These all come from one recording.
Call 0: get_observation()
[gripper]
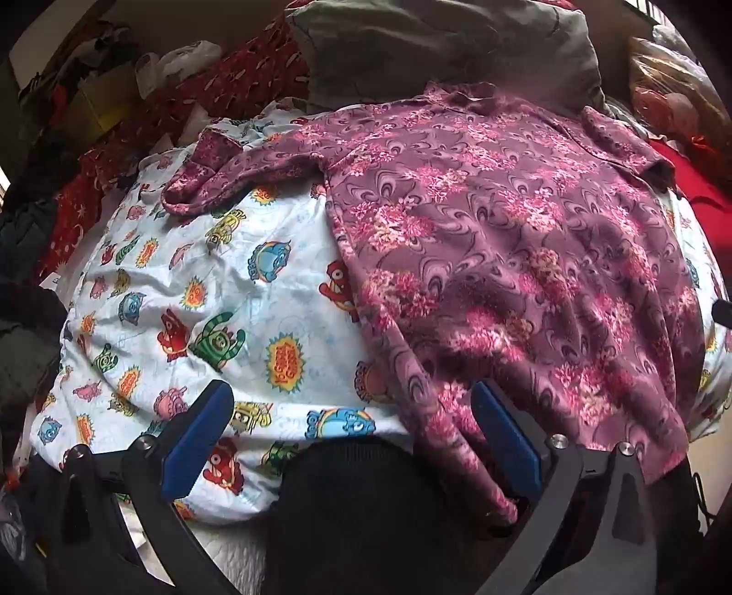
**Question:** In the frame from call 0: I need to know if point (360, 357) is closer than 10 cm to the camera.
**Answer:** no

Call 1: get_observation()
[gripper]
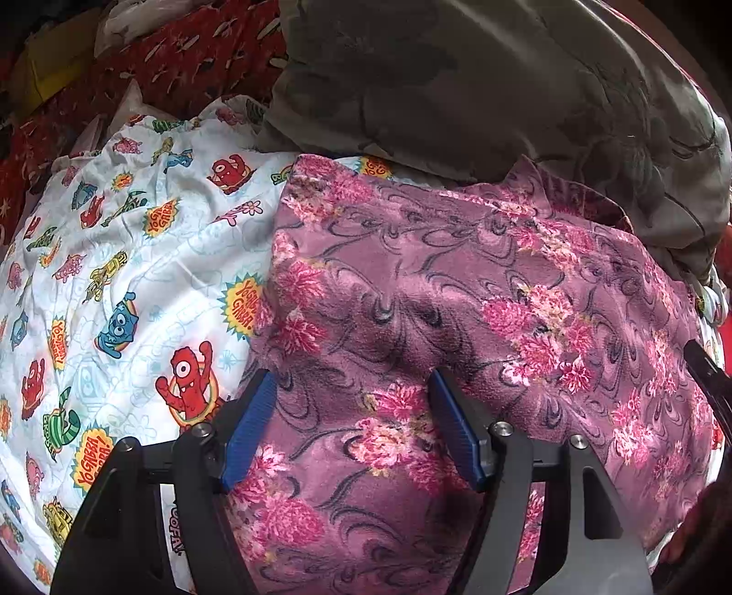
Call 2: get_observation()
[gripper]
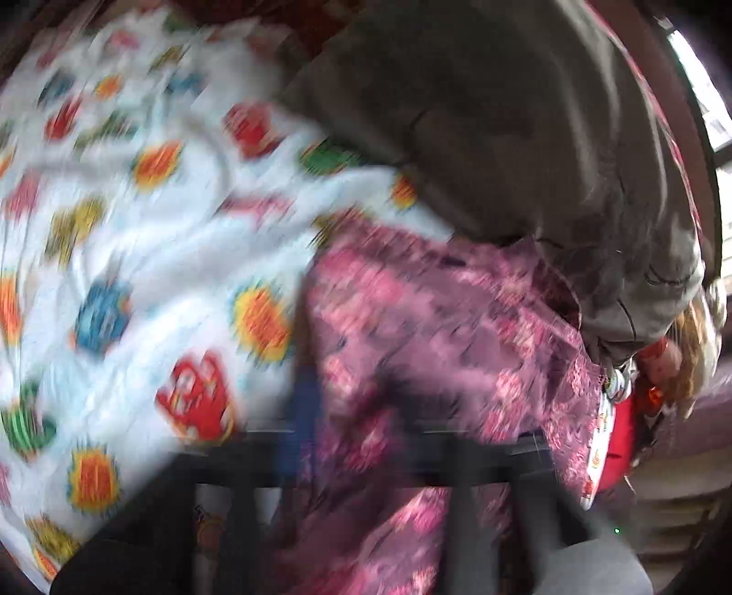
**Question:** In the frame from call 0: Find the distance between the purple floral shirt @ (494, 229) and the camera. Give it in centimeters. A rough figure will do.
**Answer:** The depth is 22 cm.

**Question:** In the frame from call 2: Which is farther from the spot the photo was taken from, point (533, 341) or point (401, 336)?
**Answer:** Point (533, 341) is deeper.

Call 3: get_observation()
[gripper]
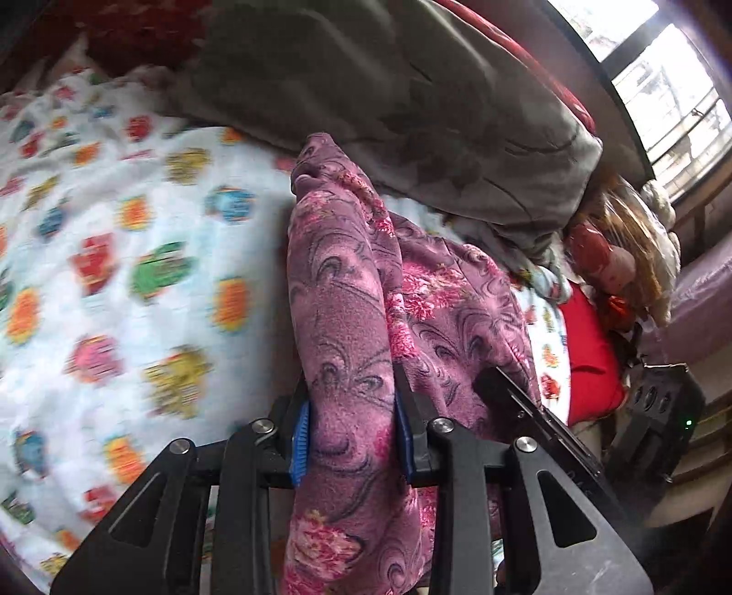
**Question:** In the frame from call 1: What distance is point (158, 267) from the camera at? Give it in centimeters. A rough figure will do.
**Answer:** Depth: 15 cm.

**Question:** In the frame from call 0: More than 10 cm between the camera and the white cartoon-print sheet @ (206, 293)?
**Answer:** yes

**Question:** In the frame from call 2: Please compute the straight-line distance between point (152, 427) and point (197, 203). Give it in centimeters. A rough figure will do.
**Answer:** About 13 cm apart.

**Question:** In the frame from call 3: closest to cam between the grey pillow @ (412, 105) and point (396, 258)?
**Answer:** Point (396, 258) is in front.

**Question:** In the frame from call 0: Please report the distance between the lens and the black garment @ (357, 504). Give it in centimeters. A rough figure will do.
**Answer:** I'd estimate 14 cm.

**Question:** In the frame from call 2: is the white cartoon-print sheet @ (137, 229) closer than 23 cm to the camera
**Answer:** yes

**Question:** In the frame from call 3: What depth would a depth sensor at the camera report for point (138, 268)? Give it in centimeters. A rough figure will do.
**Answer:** Looks like 16 cm.

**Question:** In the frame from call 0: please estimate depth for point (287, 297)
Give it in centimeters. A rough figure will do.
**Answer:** Roughly 22 cm from the viewpoint.

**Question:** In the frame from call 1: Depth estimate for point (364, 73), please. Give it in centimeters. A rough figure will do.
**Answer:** Somewhere near 16 cm.

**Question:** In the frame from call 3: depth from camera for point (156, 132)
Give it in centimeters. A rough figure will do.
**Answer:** Point (156, 132) sits about 21 cm away.

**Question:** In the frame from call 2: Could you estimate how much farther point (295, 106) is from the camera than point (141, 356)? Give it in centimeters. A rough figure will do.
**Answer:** Just about 7 cm.

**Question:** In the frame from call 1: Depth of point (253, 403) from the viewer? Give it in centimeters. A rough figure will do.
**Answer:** The camera is 9 cm from point (253, 403).

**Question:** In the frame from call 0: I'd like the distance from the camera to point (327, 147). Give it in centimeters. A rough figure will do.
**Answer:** It's about 32 cm away.

